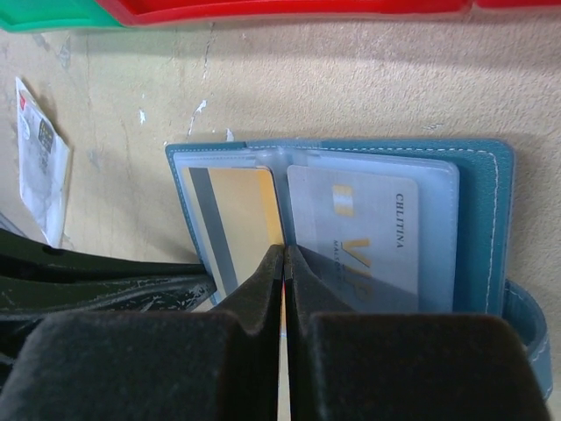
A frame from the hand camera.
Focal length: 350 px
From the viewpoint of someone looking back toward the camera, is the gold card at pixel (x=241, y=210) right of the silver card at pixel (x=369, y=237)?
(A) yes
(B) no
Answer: (A) yes
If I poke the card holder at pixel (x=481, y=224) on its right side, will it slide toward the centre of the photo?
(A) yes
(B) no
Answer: (A) yes
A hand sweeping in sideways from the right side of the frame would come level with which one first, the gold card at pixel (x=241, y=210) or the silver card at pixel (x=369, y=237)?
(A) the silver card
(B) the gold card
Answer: (A) the silver card
